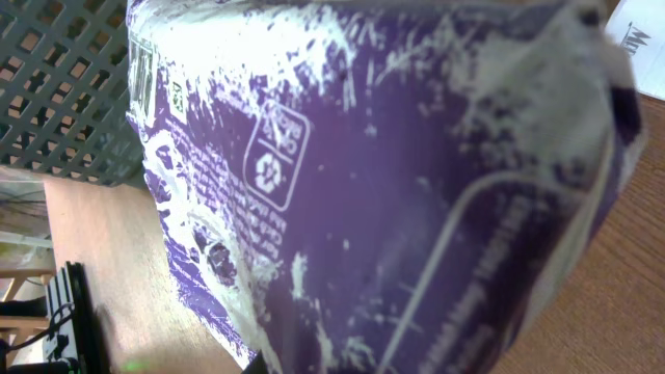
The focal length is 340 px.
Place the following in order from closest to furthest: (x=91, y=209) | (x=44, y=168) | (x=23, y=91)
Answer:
(x=23, y=91), (x=44, y=168), (x=91, y=209)

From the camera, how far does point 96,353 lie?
17.88 inches

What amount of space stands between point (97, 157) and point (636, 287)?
57.5 centimetres

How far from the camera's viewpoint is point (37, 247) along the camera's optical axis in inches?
78.03

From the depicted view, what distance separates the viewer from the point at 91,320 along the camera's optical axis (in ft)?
1.604

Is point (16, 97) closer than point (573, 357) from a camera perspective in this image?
No

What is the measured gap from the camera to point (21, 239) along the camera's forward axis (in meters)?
1.924

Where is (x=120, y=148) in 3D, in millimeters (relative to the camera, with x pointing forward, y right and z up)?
(466, -291, 53)

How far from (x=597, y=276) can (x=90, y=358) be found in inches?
22.46

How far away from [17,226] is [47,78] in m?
2.171

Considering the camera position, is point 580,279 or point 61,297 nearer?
point 580,279

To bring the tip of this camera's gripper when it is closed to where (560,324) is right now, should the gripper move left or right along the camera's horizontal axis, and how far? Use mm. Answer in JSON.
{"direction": "right", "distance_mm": 157}

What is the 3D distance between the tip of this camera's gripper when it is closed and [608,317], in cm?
22.4

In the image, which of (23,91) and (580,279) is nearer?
(580,279)

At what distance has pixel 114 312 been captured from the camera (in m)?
0.469

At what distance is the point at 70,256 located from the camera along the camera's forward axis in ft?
1.913

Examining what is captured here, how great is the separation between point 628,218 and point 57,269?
2.585ft

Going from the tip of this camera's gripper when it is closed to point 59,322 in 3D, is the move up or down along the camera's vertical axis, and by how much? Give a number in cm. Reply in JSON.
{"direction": "down", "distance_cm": 16.4}

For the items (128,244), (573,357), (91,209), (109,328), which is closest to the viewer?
(573,357)

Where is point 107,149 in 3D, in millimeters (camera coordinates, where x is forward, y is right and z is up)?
(456, -303, 50)

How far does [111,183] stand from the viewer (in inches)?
19.50

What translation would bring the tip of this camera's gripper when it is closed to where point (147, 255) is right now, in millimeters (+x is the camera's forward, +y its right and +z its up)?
(382, -259, -63)

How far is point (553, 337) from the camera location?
22.7 centimetres

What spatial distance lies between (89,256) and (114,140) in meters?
0.226

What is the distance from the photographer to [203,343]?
0.087m

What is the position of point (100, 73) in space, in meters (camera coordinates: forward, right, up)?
(0.396, -0.272, 0.134)

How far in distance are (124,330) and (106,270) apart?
11.5 cm
